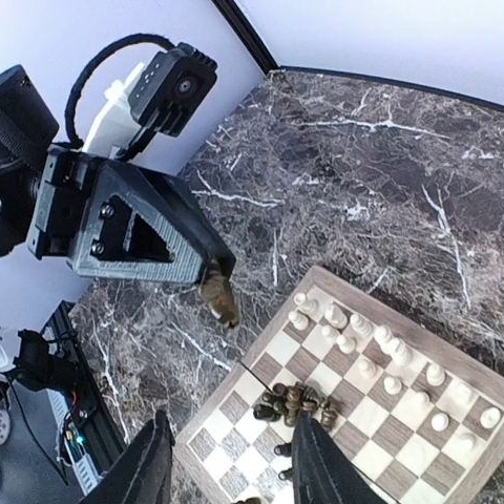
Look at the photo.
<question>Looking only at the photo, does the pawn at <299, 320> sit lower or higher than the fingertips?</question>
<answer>In the photo, the pawn at <299, 320> appears higher than the fingertips.</answer>
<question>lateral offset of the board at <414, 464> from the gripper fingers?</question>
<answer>Just about 16.1 cm right.</answer>
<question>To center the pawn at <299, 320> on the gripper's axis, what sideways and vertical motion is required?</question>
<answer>Move the gripper 7.2 cm right and 13.9 cm down.</answer>
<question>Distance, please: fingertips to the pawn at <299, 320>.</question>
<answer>29.1 cm, roughly.</answer>
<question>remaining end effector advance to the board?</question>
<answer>8.5 cm.</answer>
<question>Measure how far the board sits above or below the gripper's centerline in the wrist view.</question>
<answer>18.9 cm down relative to the gripper axis.</answer>
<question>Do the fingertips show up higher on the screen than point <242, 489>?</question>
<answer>Yes.</answer>
